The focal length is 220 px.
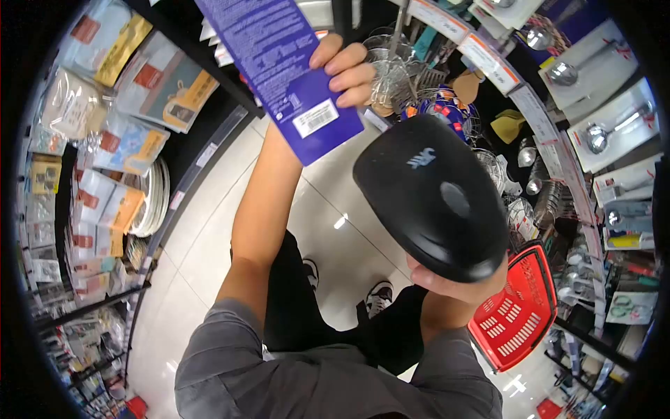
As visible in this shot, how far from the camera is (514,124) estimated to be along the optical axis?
0.47 m

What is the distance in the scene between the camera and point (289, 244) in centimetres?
48.1

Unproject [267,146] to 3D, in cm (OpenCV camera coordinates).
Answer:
(-9.3, -7.8, 24.3)

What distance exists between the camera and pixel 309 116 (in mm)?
182

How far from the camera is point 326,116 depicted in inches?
7.42

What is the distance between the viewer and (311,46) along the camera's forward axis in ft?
0.48

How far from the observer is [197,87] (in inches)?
17.54

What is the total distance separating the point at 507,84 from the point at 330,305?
81.8cm

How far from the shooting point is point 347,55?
0.15 meters

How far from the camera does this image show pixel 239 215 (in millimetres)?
277

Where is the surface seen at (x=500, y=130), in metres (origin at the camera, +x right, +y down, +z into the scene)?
(0.519, -0.260, 0.526)

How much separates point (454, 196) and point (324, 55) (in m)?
0.15

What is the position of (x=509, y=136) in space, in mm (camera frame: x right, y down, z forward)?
(551, -244, 516)

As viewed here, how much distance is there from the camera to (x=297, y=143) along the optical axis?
0.19 meters
